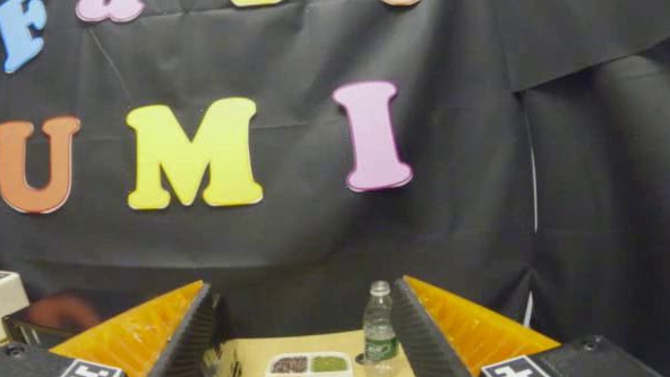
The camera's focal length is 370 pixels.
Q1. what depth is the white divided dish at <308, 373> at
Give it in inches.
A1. 24

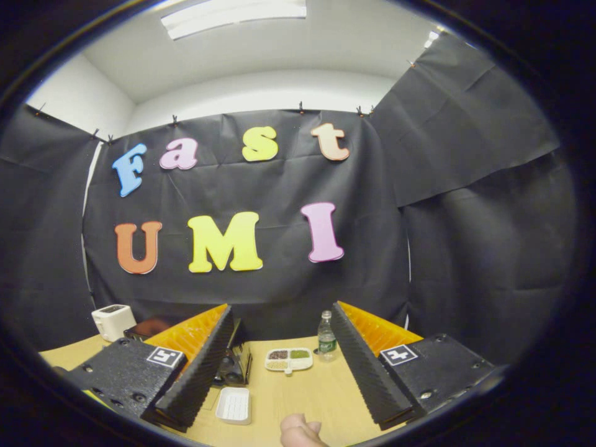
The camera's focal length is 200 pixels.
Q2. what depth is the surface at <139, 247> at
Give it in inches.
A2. 30

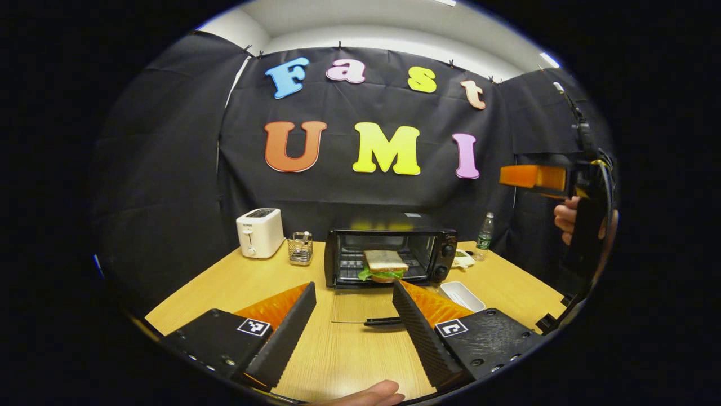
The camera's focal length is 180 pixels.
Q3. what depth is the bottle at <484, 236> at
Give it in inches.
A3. 21

